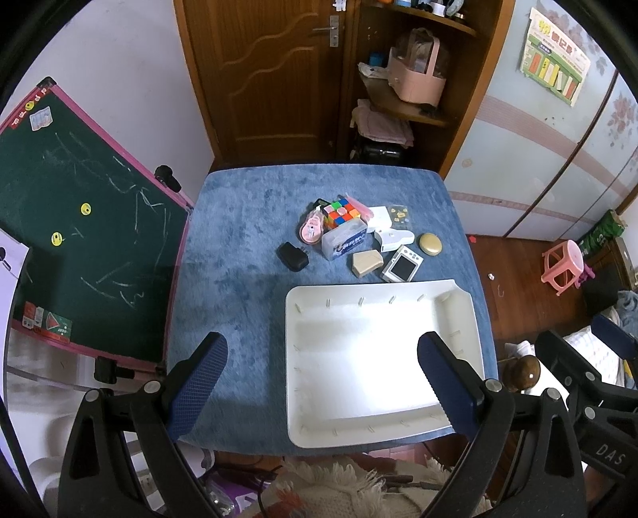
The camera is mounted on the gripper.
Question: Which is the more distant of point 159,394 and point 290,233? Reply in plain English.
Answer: Of point 159,394 and point 290,233, the one with the larger depth is point 290,233.

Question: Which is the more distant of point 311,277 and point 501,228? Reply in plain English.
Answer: Of point 311,277 and point 501,228, the one with the larger depth is point 501,228.

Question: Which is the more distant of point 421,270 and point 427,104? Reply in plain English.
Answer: Of point 421,270 and point 427,104, the one with the larger depth is point 427,104.

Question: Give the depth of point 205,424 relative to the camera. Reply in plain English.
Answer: Point 205,424 lies at roughly 0.332m from the camera.

